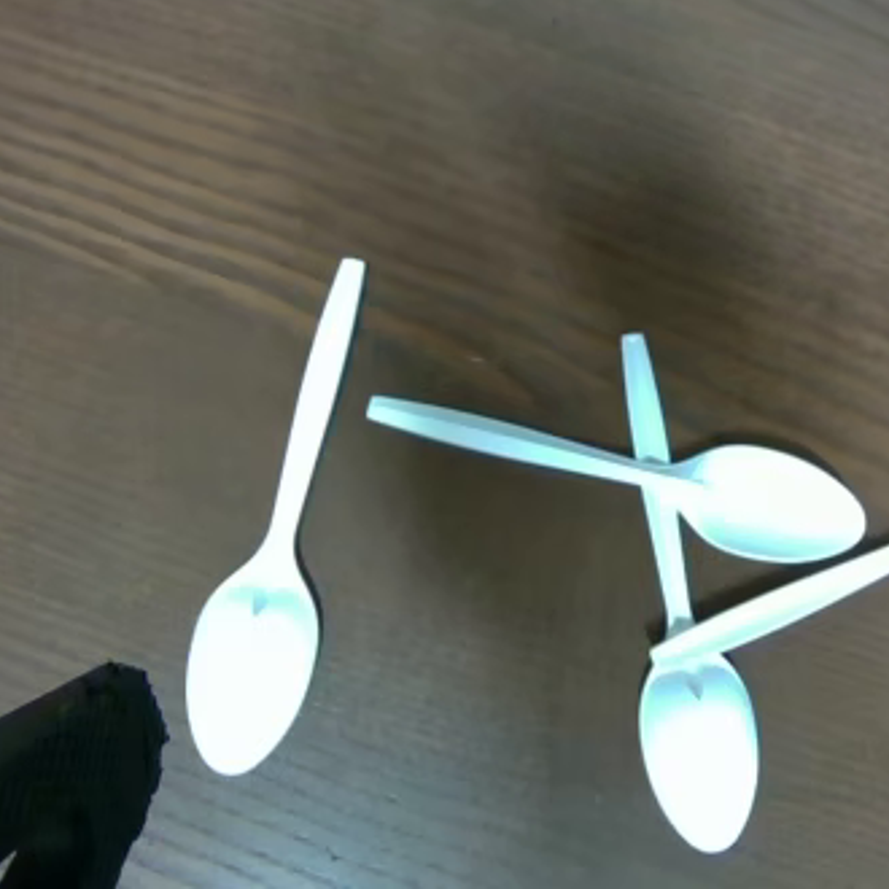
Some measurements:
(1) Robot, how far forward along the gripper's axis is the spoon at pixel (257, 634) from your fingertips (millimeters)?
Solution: ~137 millimeters.
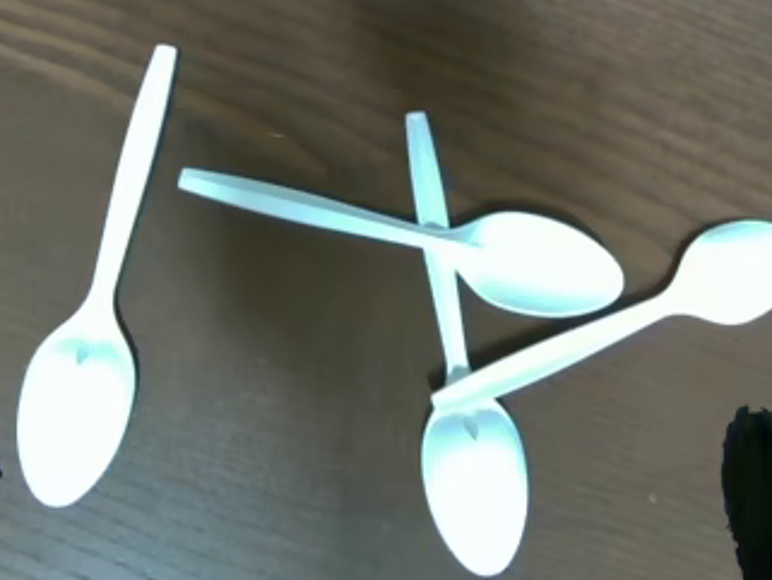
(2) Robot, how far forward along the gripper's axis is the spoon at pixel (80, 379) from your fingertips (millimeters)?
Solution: ~137 millimeters.
